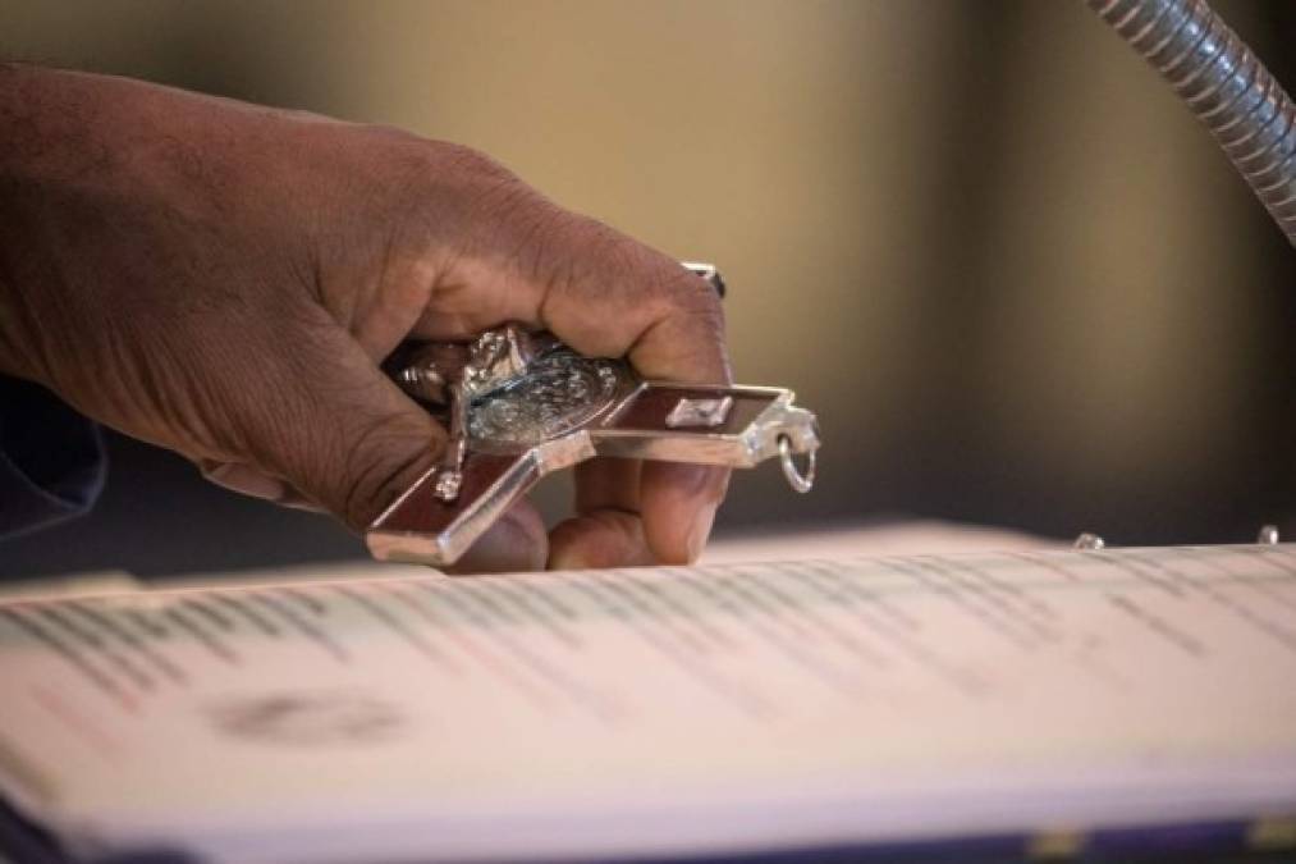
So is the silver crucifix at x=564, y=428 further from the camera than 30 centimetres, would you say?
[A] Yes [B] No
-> [A] Yes
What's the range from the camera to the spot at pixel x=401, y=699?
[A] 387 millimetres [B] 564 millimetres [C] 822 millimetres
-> [A] 387 millimetres
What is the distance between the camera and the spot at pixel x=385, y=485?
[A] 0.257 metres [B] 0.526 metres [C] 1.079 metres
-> [B] 0.526 metres
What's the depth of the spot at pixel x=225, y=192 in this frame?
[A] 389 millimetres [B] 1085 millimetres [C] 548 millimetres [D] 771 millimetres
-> [C] 548 millimetres
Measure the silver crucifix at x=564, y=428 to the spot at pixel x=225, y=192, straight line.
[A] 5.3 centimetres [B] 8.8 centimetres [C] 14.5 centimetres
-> [B] 8.8 centimetres
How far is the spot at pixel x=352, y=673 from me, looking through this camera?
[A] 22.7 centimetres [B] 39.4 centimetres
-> [B] 39.4 centimetres
